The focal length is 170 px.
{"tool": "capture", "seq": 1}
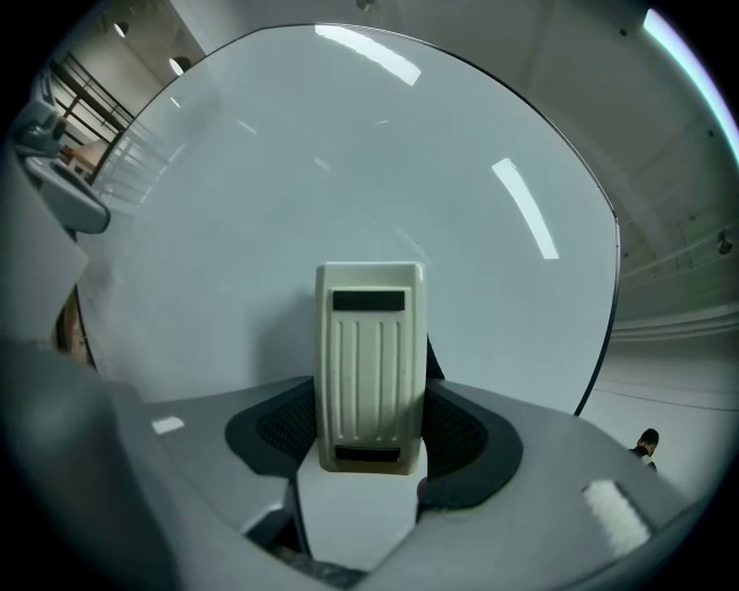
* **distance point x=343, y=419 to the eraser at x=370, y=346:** 37 mm
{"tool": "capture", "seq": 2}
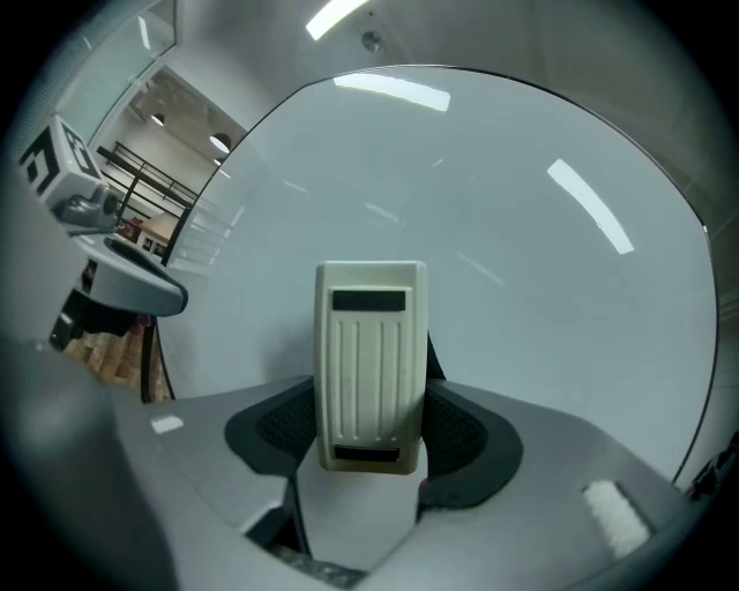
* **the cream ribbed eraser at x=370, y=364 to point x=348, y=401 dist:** 21 mm
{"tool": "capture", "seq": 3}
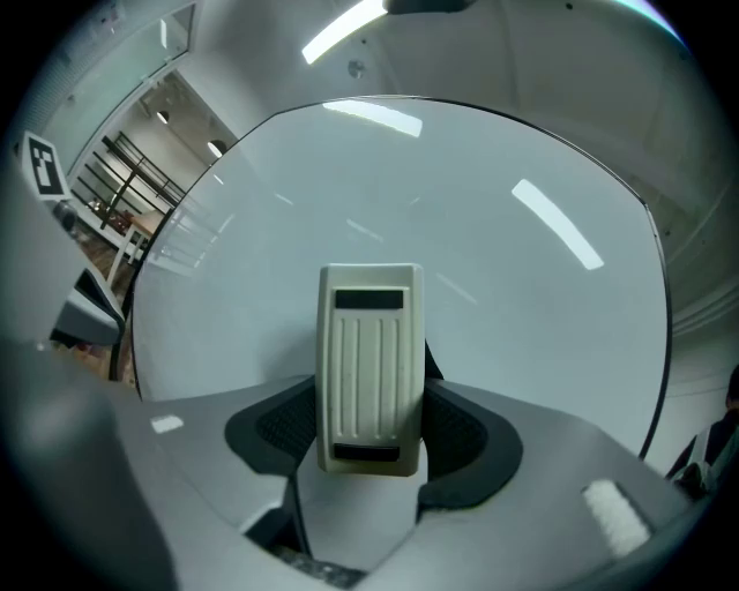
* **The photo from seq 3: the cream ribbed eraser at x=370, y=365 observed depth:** 84 mm
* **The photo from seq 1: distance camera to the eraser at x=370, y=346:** 74 mm
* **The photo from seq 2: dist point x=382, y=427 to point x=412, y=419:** 15 mm
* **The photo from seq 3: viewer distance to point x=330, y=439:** 80 mm
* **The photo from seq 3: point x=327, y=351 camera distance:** 88 mm
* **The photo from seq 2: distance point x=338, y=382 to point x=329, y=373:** 6 mm
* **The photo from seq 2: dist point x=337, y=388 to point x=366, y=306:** 40 mm
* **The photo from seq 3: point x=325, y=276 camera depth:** 95 mm
